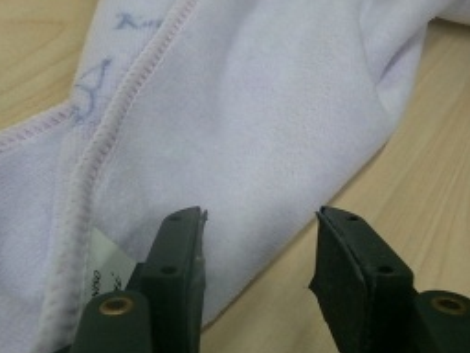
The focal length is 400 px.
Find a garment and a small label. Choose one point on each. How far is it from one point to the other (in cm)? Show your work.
Garment: at (228, 94), depth ≈ 13.5 cm
Small label: at (109, 265), depth ≈ 8.9 cm
Difference across the image ≈ 5.9 cm
Depth difference = 13.5 - 8.9 = 4.6 cm
Total distance = √(difference across the image² + depth difference²) = √(5.9² + 4.6²) = 7.5 cm
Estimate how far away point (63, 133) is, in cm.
10.3
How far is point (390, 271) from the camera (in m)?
0.07
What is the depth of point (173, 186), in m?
0.10
